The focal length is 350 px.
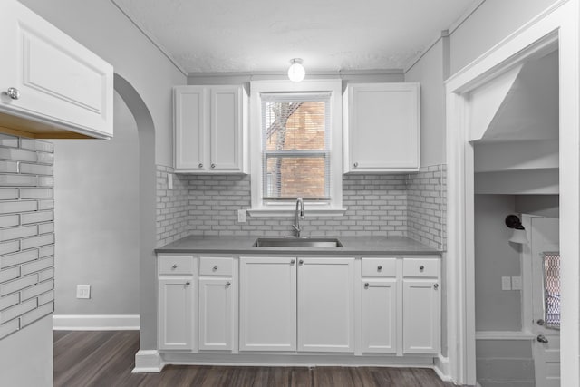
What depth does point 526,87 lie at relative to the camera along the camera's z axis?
201cm

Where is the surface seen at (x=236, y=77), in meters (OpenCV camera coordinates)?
(-0.54, -1.16, 3.44)

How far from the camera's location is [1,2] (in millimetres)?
963

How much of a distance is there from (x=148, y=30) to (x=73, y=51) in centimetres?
150

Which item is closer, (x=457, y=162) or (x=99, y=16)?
(x=99, y=16)

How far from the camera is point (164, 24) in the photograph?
8.17 feet

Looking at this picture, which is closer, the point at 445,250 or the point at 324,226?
the point at 445,250

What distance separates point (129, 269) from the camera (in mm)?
3475

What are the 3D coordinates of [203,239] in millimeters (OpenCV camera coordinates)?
(-819, 438, 3268)

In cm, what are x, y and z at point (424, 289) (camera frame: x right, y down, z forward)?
(105, 75, 269)

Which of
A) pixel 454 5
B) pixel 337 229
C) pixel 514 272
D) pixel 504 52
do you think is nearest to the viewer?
pixel 504 52

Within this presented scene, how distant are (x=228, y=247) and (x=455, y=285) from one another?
174cm

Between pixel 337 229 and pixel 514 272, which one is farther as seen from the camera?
pixel 337 229

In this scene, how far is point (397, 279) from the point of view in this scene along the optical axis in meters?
2.70

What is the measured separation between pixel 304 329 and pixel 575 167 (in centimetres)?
206

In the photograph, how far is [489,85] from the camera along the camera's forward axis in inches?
86.0

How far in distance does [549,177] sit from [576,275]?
1087mm

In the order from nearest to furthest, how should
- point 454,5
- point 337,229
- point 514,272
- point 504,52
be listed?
point 504,52, point 454,5, point 514,272, point 337,229

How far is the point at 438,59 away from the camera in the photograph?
8.86 feet

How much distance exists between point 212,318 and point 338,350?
103 cm

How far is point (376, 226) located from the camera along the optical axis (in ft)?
11.4

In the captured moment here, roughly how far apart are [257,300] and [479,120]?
6.79ft

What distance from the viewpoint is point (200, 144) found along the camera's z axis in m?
3.12
